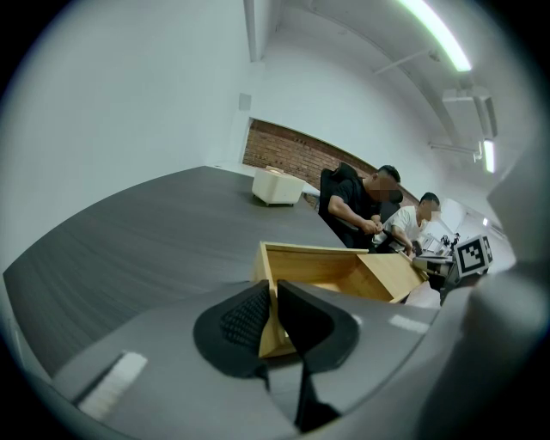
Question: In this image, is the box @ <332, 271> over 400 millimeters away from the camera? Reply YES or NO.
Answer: NO

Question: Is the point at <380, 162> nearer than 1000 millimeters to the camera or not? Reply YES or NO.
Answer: NO

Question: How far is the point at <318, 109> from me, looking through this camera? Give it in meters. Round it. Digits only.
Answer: 1.42

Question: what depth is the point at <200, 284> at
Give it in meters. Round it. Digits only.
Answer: 0.16

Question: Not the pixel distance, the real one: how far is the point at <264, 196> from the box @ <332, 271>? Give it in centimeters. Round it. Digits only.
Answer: 37

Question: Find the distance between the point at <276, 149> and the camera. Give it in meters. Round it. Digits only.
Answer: 1.78

